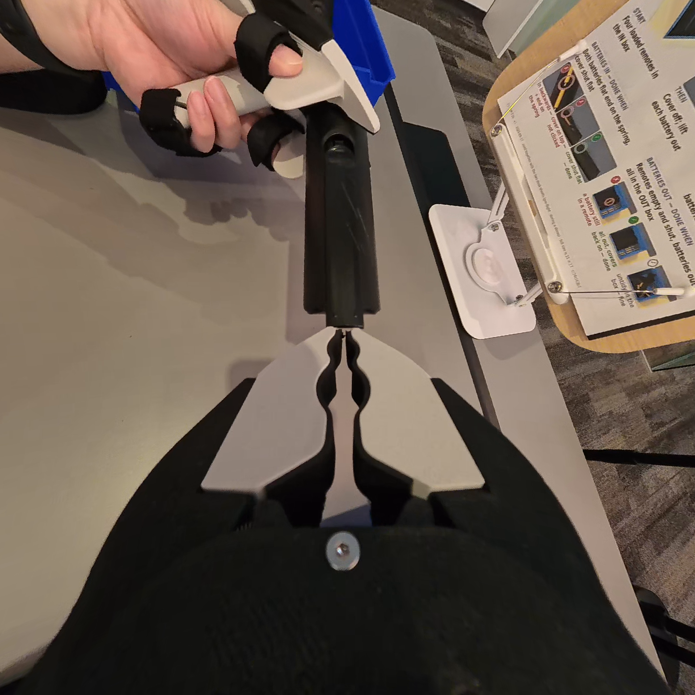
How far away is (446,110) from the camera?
1.828 ft

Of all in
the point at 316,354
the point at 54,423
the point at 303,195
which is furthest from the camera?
the point at 303,195

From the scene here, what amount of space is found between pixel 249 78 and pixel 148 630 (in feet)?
0.845

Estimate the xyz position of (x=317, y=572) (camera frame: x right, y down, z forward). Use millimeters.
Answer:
(-5, 37, 48)

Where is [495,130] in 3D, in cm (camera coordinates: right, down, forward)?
(16.6, -24.4, 32.9)

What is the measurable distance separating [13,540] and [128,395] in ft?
0.367

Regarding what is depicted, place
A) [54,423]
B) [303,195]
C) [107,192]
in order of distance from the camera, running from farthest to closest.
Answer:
[303,195], [107,192], [54,423]

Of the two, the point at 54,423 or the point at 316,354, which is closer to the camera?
the point at 316,354

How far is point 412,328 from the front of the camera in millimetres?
387

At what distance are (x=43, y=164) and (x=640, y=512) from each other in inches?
98.70

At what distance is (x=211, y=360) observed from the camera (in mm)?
281

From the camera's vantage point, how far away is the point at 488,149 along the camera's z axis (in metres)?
2.005

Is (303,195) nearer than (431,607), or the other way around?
(431,607)

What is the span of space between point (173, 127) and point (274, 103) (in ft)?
0.231

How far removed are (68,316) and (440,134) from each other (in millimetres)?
610

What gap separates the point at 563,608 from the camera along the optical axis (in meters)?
0.044

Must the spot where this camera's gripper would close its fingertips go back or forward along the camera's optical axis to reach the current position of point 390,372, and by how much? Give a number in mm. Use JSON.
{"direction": "back", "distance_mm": 46}

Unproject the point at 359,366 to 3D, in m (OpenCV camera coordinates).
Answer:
(0.004, 0.007, 0.102)

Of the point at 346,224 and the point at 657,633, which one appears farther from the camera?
the point at 657,633

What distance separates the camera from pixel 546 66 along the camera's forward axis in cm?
30.1

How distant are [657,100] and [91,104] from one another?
52.8 cm

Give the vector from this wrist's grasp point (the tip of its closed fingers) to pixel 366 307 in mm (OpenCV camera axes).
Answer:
(11, -15, 13)

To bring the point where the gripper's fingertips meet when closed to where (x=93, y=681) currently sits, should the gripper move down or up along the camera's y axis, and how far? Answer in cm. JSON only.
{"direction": "down", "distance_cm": 4.9}

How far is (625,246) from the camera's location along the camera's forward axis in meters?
0.268

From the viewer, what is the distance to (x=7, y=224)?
24.6 cm

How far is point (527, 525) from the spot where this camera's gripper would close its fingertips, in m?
0.104

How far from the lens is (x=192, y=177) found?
322mm
